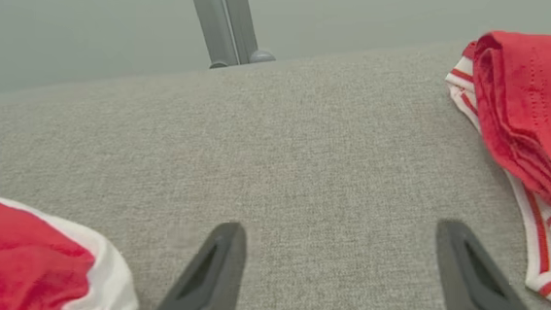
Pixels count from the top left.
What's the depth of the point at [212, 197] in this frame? 23.7 cm
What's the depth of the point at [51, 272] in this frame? 15.2 cm
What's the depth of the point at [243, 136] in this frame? 28.1 cm
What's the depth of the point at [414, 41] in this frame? 69.9 cm
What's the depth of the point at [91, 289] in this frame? 15.3 cm
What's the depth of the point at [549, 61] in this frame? 21.7 cm
